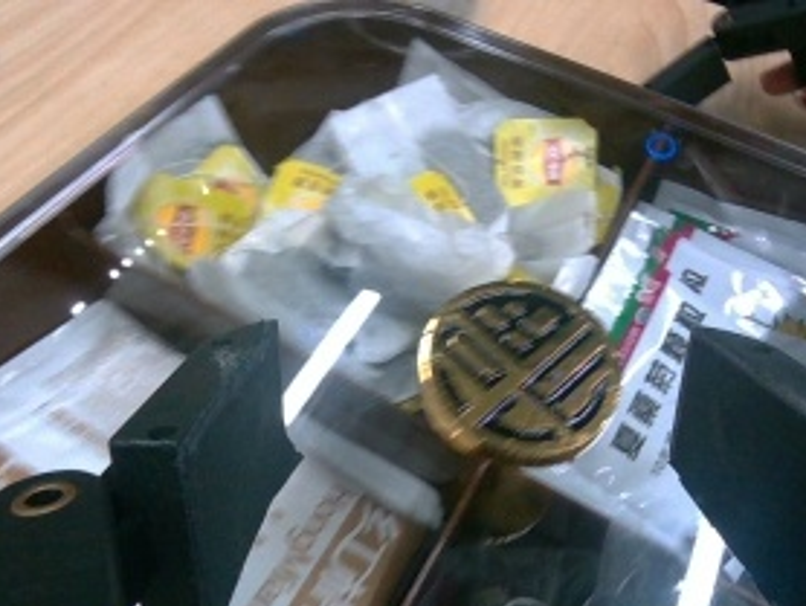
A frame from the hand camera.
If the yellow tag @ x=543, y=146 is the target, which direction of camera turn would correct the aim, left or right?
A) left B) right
B
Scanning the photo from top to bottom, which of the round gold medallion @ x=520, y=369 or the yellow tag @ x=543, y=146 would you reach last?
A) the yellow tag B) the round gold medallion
B
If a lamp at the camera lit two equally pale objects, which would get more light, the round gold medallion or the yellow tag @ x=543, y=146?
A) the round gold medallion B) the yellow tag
A
